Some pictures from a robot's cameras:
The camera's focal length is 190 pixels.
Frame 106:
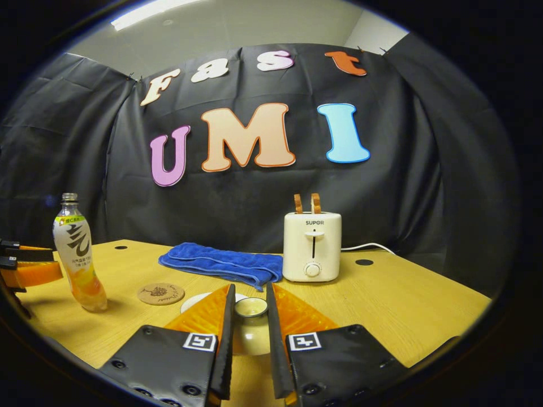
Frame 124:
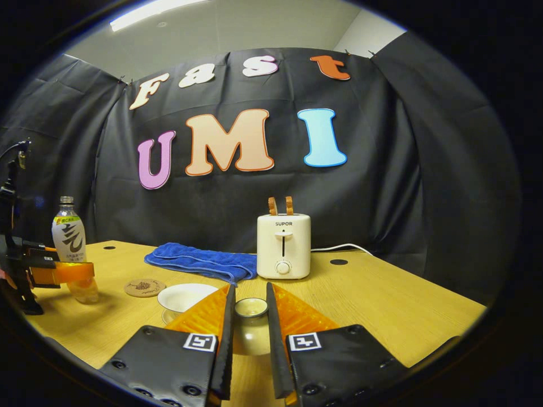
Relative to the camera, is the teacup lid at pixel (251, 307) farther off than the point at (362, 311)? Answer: No
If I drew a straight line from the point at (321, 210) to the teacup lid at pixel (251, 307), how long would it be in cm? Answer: About 67.8 cm
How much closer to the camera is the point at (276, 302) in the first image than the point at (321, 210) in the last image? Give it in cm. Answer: 64.2 cm
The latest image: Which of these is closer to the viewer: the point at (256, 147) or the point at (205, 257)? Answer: The point at (205, 257)
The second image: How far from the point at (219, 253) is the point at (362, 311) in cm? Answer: About 45.0 cm
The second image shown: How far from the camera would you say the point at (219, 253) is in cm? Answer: About 54.1 cm
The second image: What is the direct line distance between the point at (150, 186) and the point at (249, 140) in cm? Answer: About 59.3 cm
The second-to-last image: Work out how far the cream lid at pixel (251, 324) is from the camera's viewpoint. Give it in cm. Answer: About 9.6 cm
